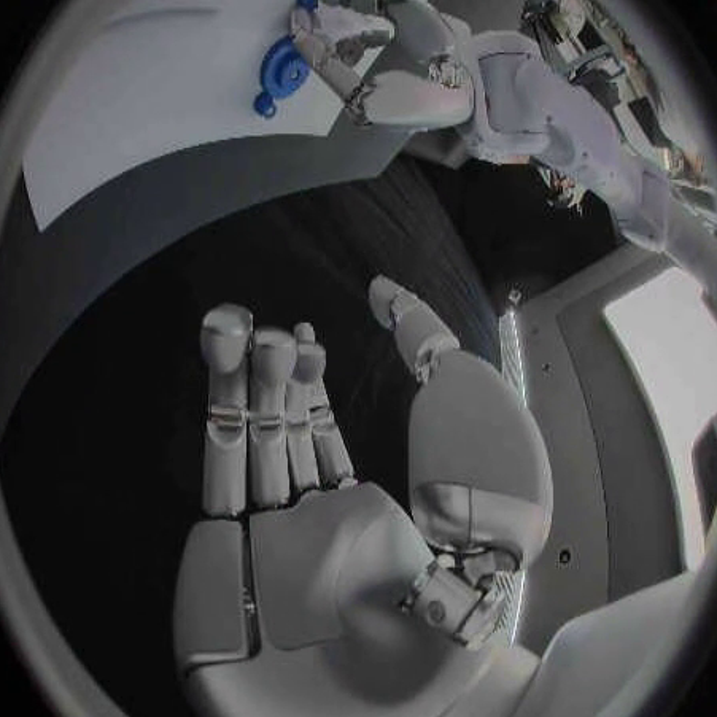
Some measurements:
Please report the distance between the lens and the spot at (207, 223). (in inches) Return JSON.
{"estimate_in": 9.5}
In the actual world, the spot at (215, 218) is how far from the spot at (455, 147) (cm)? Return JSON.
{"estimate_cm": 139.5}
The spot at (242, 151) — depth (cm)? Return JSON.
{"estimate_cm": 19.5}
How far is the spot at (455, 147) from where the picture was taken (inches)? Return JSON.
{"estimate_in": 38.8}
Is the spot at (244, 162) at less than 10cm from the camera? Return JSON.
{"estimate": false}
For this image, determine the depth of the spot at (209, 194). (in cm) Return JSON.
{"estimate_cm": 20.5}
